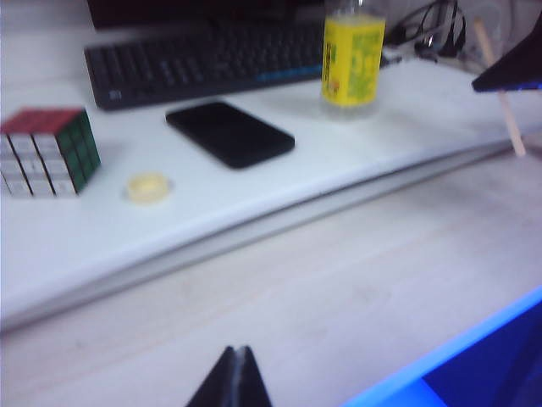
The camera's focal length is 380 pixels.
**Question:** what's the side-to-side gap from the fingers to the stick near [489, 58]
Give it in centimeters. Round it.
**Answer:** right by 20 cm

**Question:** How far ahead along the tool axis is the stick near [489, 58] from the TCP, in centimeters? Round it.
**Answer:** 31 cm

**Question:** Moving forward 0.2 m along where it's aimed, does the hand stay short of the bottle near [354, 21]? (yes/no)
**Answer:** yes

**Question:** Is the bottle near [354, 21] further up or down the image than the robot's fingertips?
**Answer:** up

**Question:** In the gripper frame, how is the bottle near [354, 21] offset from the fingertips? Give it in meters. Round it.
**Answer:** right by 0.08 m / up by 0.05 m / forward by 0.37 m

